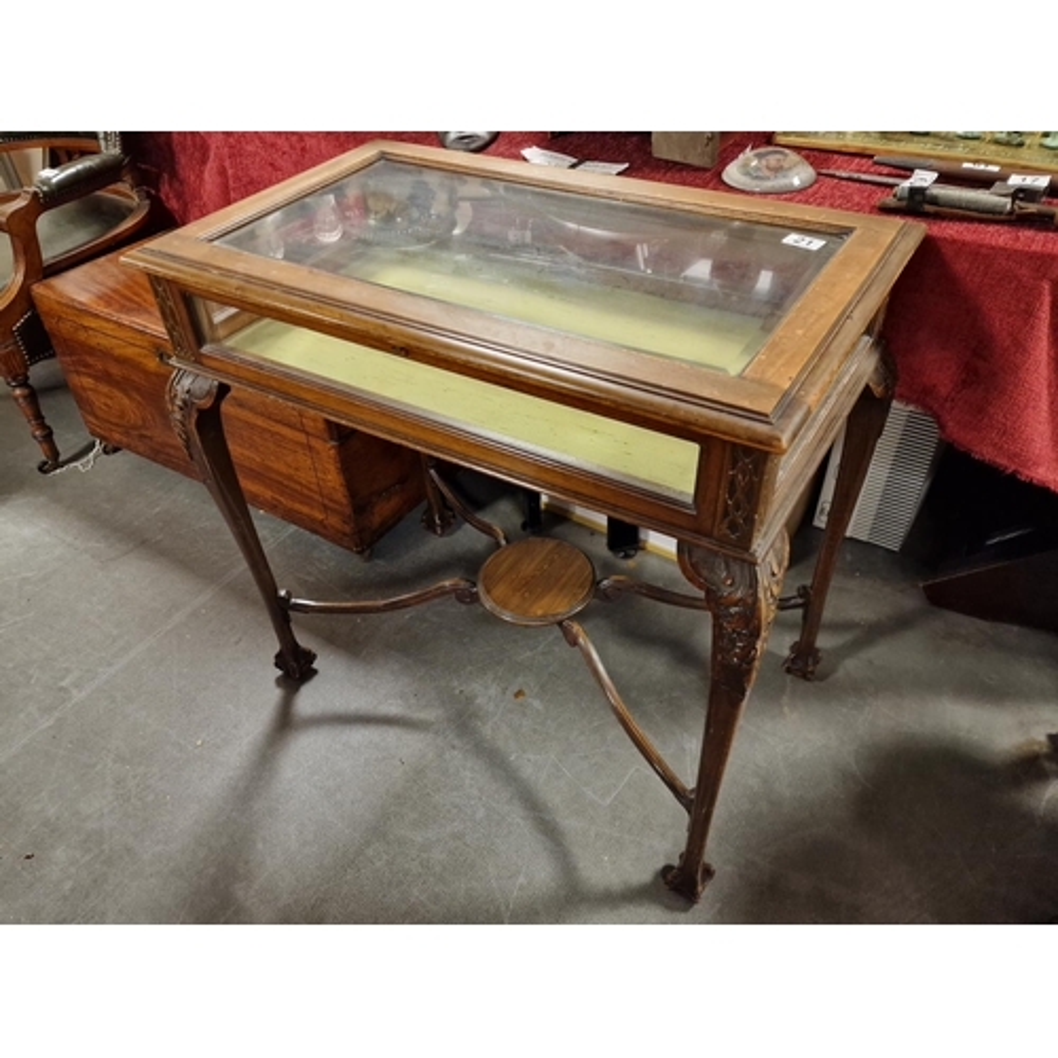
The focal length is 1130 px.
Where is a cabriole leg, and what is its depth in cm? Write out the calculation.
Location: (726, 680)
Opposite edges: (688, 896), (781, 532)
Apparent size = sqrt((781 - 688)^2 + (896 - 532)^2) = 376 px
Real size: about 43.0 cm
Depth = focal length * real size / apparent size = 1130 * 43.0 / 376 = 129.2 cm
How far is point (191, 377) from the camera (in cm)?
156.9
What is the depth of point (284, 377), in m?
1.47
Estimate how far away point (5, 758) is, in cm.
191.9
